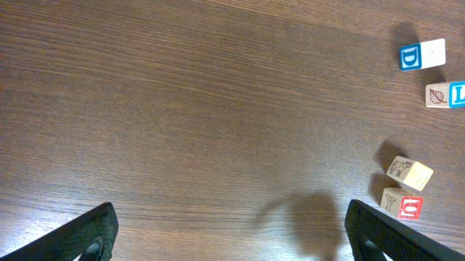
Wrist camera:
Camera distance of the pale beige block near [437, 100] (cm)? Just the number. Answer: 29.7
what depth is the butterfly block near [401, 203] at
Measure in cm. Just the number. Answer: 29.6
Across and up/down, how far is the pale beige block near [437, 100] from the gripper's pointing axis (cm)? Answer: right: 26.0, then down: 2.3
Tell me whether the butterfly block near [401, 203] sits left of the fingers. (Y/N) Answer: N
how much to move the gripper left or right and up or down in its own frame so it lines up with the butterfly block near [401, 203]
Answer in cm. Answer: right: 21.4, then down: 14.1
